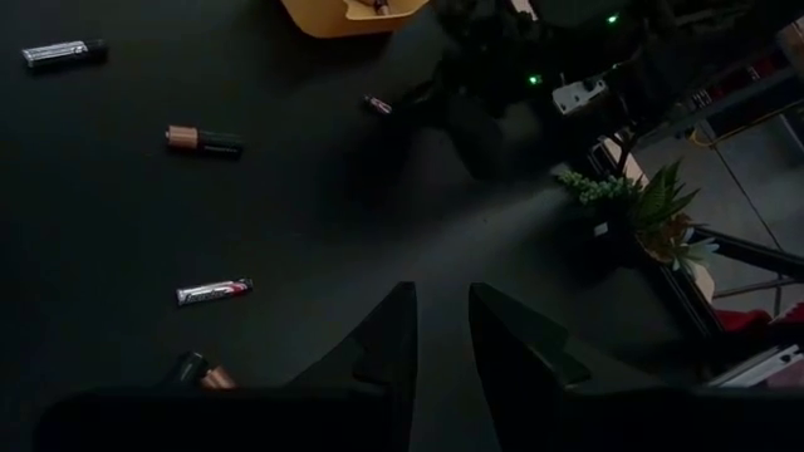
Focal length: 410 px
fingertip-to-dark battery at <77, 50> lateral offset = Left by 216 mm.
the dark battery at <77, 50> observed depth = 253 mm.
